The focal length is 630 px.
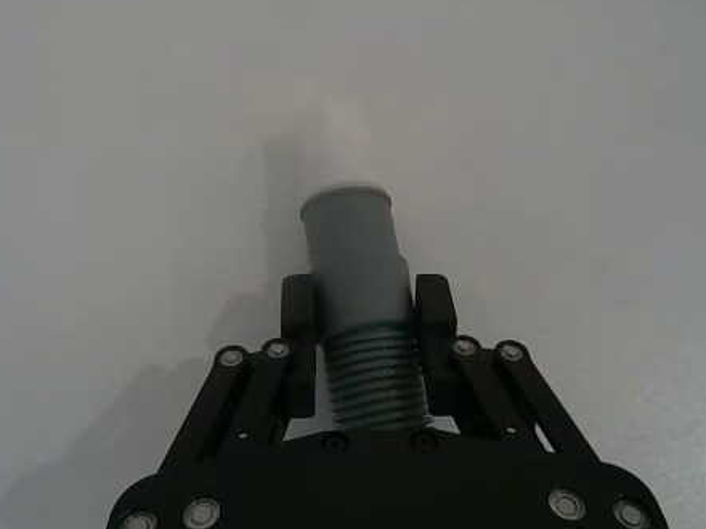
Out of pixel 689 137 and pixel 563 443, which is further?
pixel 689 137

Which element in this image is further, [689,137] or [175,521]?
[689,137]

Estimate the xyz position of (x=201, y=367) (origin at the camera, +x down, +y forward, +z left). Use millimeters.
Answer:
(29, 181, 43)

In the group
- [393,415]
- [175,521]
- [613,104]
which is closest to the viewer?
[175,521]

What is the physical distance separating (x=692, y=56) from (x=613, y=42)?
2.7 cm

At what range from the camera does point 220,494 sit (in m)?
0.102

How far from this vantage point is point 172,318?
185mm

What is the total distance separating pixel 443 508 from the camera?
0.098 meters

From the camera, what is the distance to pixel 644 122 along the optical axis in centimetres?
20.4

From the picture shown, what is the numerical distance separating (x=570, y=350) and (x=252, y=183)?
0.352 ft

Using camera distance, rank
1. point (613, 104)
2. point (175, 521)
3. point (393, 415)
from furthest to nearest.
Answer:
point (613, 104) → point (393, 415) → point (175, 521)

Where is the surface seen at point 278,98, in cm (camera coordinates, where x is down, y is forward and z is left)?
(-5.6, 21.1, 2.5)

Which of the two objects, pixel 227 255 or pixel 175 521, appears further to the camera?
pixel 227 255

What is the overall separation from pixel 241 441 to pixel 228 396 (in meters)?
0.018

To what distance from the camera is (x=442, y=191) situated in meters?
0.197

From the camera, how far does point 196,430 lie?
0.421ft

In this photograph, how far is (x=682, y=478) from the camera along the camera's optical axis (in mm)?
167

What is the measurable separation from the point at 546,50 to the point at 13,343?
19.5 cm

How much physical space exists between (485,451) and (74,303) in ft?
0.437

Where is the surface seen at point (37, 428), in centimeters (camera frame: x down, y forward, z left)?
(4.5, 17.5, 8.7)

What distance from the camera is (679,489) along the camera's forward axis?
16.6 cm

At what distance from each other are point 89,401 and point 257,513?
9.9 centimetres

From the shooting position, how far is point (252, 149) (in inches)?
8.03
